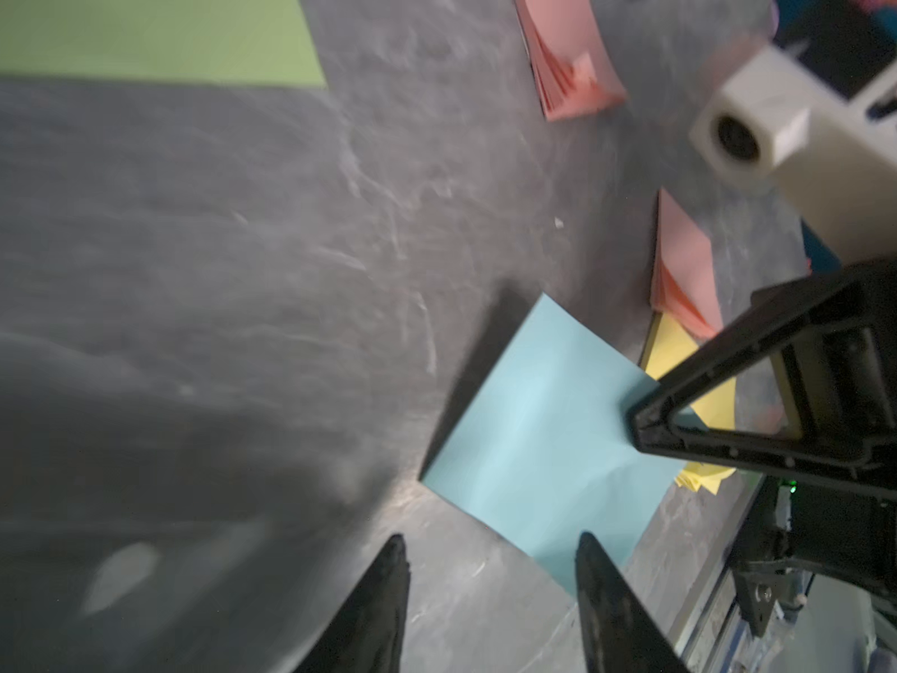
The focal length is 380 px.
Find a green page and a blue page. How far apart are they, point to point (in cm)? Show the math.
Green page: pixel (155, 40), depth ≈ 8.7 cm
Blue page: pixel (540, 466), depth ≈ 13.6 cm
Offset across the image ≈ 14.4 cm
Depth offset = 13.6 - 8.7 = 4.9 cm
Distance = √(offset across the image² + depth offset²) = √(14.4² + 4.9²) = 15.2 cm
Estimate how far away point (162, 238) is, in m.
0.087
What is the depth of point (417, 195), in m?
0.129
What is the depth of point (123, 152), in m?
0.083
